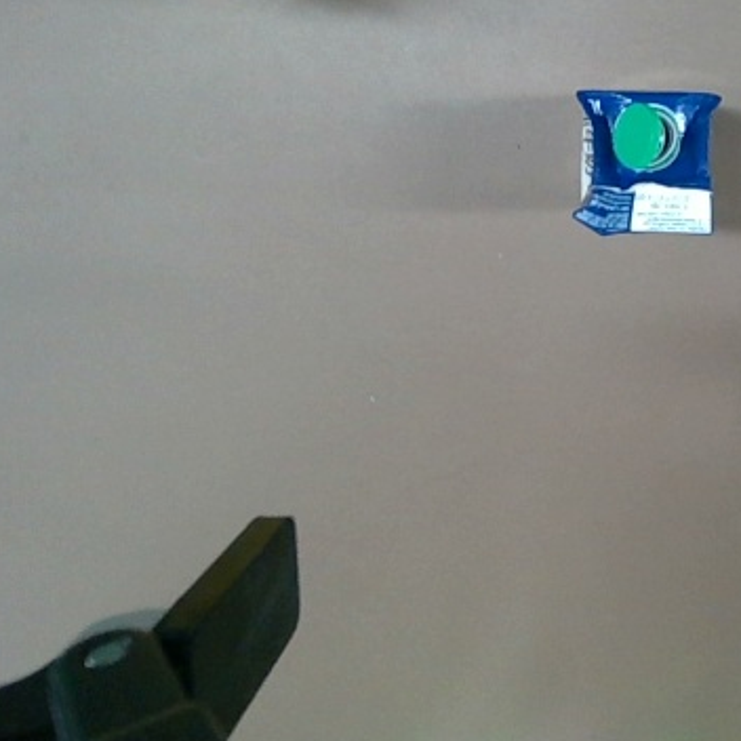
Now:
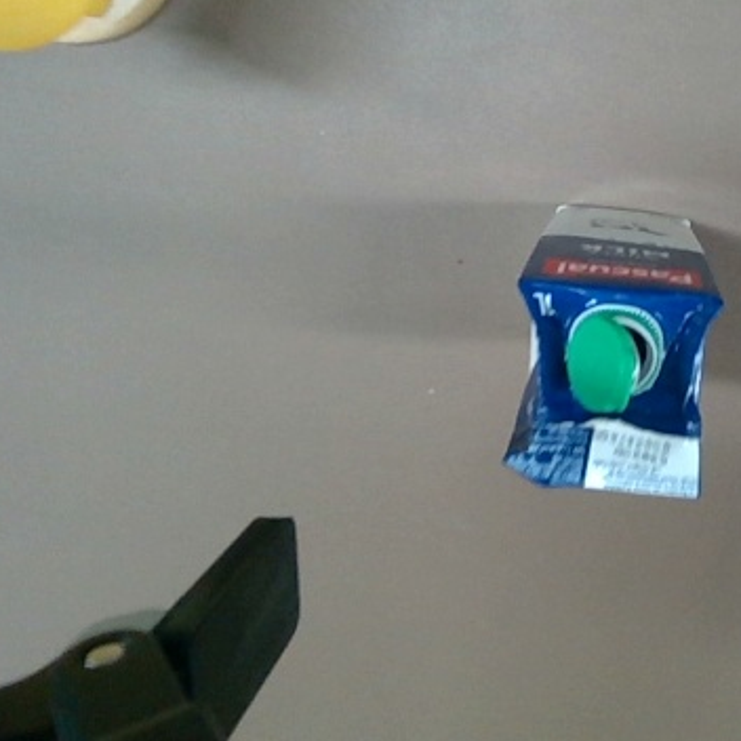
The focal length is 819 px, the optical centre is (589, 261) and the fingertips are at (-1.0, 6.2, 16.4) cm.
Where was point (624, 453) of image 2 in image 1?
[657, 206]
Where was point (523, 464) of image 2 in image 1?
[586, 216]
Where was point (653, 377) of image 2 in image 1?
[675, 152]
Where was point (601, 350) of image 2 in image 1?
[636, 126]
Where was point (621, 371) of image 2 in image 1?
[651, 138]
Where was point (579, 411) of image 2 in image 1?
[624, 178]
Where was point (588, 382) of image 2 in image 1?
[628, 147]
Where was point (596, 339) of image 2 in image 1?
[633, 120]
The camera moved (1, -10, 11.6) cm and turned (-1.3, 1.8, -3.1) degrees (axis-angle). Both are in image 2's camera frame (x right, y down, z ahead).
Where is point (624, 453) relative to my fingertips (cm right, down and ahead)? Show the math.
Match in image 1: (657, 206)
Lens distortion: small
Corrected for the turn = (657, 206) rotated by (1.3, -1.8, 3.1) degrees = (635, 191)
Parallax in y = 191 − 453 = -262 px
Pixels from centre = 191 − 261 = -70 px
Depth = (focal length × move down − pixels from centre × move ahead) / parallax = (819 × (-10) − (-70) × 11.6) / (-262) = (-8190 − (-812)) / (-262) = -7378 / (-262) = 28.2 cm
Right of the camera = (x − centre x) × depth / focal length = (624 − 589) × 28.2 / 819 = 1.2 cm
Down from the camera = (y − centre y) × depth / focal length = (453 − 261) × 28.2 / 819 = 6.6 cm
From the fingertips = (right, down, depth) − fingertips = (1.2, 6.6, 28.2) − (-1.0, 6.2, 16.4) = (2.2, 0.4, 11.8) cm
If I closed now, would that point be between the fingertips? no
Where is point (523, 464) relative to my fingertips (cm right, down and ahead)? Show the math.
Match in image 1: (586, 216)
Lens distortion: small
Corrected for the turn = (586, 216) rotated by (1.3, -1.8, 3.1) degrees = (563, 197)
Parallax in y = 197 − 464 = -267 px
Pixels from centre = 197 − 261 = -64 px
Depth = (focal length × move down − pixels from centre × move ahead) / parallax = (819 × (-10) − (-64) × 11.6) / (-267) = (-8190 − (-742.4)) / (-267) = -7447.6 / (-267) = 27.9 cm
Right of the camera = (x − centre x) × depth / focal length = (523 − 589) × 27.9 / 819 = -2.2 cm
Down from the camera = (y − centre y) × depth / focal length = (464 − 261) × 27.9 / 819 = 6.9 cm
From the fingertips = (right, down, depth) − fingertips = (-2.2, 6.9, 27.9) − (-1.0, 6.2, 16.4) = (-1.2, 0.7, 11.5) cm
If I closed now, would that point be between the fingertips? no
